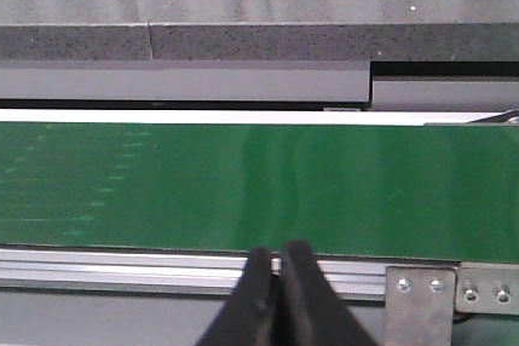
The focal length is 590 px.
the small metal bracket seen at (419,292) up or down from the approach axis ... down
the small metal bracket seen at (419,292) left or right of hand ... right
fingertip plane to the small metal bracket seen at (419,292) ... 14.6 cm
